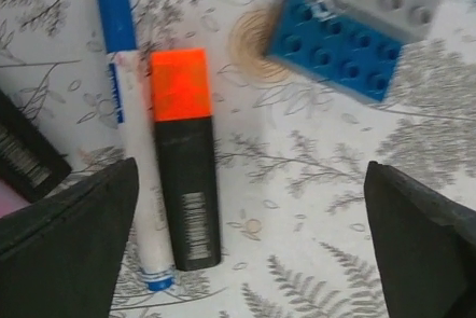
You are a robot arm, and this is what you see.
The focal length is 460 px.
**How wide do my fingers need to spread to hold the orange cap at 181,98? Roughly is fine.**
Somewhere near 1 inch.

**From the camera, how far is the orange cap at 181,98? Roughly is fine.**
Its depth is about 8 inches.

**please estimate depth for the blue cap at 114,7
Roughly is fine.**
I'd estimate 8 inches.

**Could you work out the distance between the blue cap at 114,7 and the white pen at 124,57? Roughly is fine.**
I'd say 1 inch.

